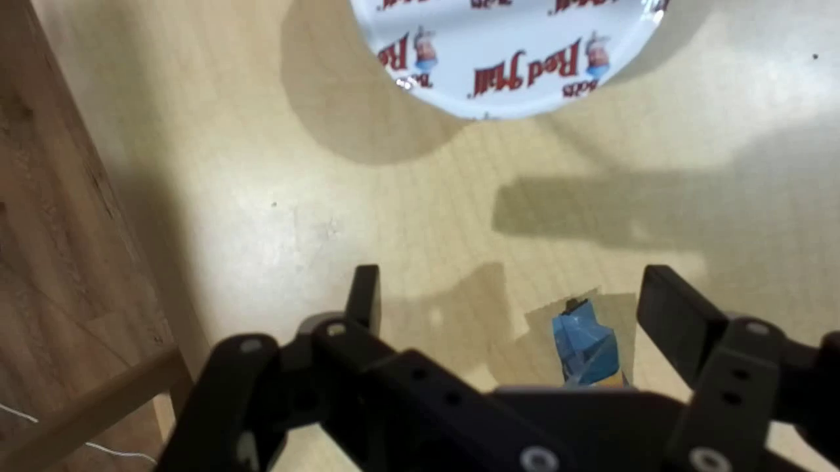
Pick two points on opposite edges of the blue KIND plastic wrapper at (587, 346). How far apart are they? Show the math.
True size ≈ 2.6 cm
Edge pixels: (559, 353), (616, 340)
Apparent size = sqrt((616 - 559)^2 + (353 - 340)^2) = 58 px
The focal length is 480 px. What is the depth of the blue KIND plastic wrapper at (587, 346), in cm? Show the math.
Depth = focal length * true size / apparent size = 480 * 2.6 / 58 = 21.5 cm
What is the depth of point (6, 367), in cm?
124.1
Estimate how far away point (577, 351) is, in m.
0.210
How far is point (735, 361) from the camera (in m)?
0.097
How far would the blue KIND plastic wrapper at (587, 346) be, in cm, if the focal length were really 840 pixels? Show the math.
Depth = focal length * true size / apparent size = 840 * 2.6 / 58 = 37.7 cm
